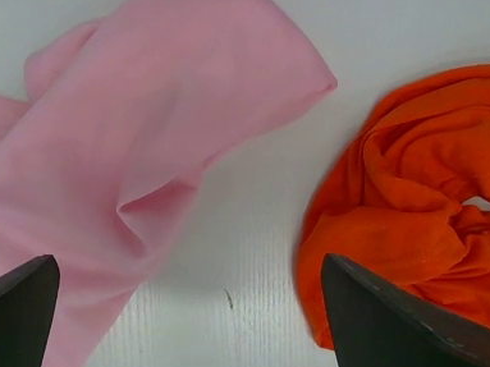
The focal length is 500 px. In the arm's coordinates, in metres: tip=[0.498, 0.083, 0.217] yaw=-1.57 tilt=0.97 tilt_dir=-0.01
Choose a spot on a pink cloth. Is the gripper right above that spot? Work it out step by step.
Pink cloth: at (83, 175)
Where the gripper would land: (189, 260)
Gap right in the image ≈ -0.066 m
Gap up in the image ≈ 0.053 m
Image right, in the arm's axes = (cos(yaw), sin(yaw)) = (cos(-1.57), sin(-1.57)) = (0.001, -1.000)
Image up, in the arm's axes = (-sin(yaw), cos(yaw)) = (1.000, 0.001)
Move = gap right × image right + gap up × image up = -0.066 × (0.001, -1.000) + 0.053 × (1.000, 0.001) = (0.053, 0.066) m
Goal = tip + move = (0.498, 0.083) + (0.053, 0.066) = (0.551, 0.149) m
Distance to move = √(0.053² + 0.066²) = 0.085 m
Lined up (within 0.02 m)? 0.085 ≥ 0.02, so no
